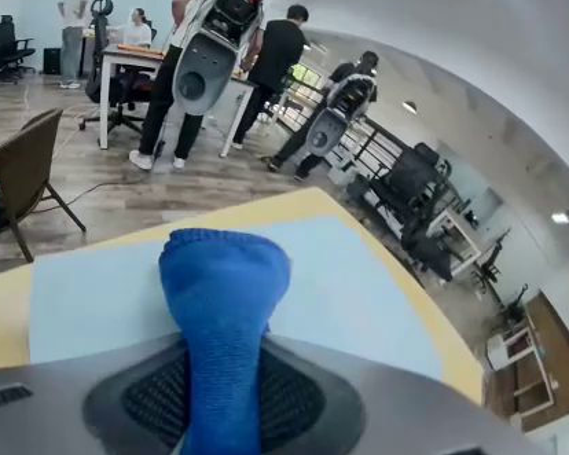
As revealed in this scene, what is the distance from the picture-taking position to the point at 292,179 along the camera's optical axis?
2.491 m

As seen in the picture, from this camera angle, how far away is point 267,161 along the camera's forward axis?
97.78 inches

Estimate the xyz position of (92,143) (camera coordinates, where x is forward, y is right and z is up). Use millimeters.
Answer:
(1204, -1582, 748)

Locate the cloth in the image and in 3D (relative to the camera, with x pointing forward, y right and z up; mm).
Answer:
(217, 330), at (83, -28, -46)

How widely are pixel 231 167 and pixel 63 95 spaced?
2640 millimetres

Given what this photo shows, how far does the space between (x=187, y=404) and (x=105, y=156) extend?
1.877 meters

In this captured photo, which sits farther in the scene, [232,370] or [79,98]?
[79,98]

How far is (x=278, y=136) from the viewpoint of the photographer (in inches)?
141.39

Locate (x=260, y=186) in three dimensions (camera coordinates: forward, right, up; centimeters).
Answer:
(201.7, -22.8, 40.8)

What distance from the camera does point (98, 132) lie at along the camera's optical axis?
4.378ft

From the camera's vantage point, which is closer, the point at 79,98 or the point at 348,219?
the point at 348,219

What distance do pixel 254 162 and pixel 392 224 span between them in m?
2.103

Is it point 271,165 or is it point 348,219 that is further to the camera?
point 271,165

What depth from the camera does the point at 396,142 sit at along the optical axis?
308.3 cm

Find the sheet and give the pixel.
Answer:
[352,275]

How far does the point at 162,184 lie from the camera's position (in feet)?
4.389

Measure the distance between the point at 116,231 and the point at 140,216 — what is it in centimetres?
19.1

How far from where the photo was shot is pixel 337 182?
3.141m

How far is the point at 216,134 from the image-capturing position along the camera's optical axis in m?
2.446
